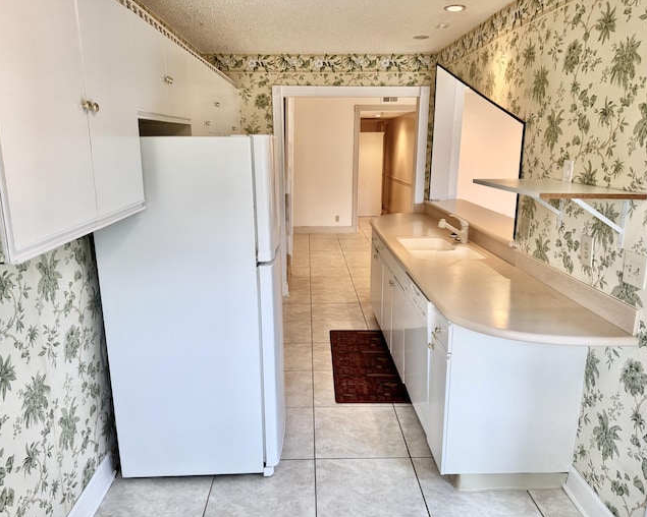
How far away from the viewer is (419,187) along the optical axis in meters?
4.49

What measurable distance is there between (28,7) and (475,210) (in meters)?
3.42

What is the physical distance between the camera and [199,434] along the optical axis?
2.23 m

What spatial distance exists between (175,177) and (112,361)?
2.85 feet

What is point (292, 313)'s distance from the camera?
4468mm

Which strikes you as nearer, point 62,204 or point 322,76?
point 62,204

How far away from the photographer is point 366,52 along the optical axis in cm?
417

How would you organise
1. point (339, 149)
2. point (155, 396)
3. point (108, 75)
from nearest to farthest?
point (108, 75) → point (155, 396) → point (339, 149)

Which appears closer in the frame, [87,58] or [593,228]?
[87,58]

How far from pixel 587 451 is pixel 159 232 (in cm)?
199

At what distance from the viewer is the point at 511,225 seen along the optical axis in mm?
3294

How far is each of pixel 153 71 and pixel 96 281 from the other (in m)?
0.94

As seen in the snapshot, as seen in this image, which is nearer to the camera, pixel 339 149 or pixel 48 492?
pixel 48 492

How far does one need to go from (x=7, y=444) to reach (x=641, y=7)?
8.05 ft

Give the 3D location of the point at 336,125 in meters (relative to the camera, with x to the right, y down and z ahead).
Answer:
(0.21, -2.15, 7.85)

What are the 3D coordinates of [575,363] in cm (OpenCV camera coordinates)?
(104, 44, 201)

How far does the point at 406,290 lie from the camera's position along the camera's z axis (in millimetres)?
2799

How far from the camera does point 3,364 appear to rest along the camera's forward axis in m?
1.45

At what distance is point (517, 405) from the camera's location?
6.78ft

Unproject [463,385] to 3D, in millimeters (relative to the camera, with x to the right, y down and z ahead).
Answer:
(588, 534, 2042)

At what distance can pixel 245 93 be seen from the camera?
435 centimetres

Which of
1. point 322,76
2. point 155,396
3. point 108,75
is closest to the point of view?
point 108,75

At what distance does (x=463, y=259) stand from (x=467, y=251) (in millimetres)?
243
